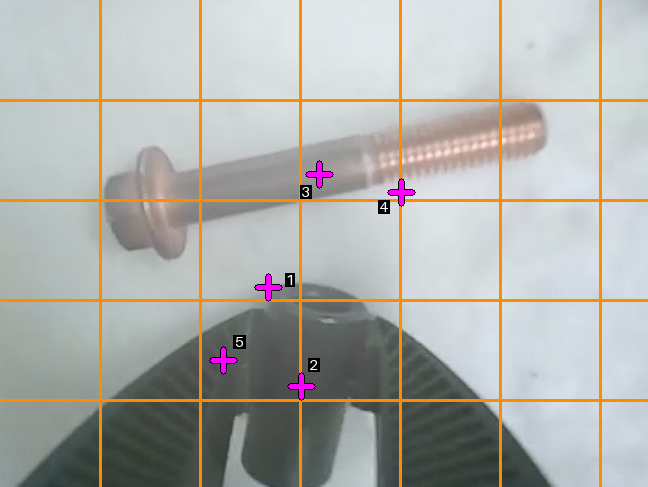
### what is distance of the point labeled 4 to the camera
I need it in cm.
11.7 cm.

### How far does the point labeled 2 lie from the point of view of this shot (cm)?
11.4 cm.

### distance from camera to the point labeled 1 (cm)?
12.6 cm.

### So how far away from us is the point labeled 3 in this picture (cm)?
10.9 cm.

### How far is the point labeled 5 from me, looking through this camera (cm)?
10.8 cm.

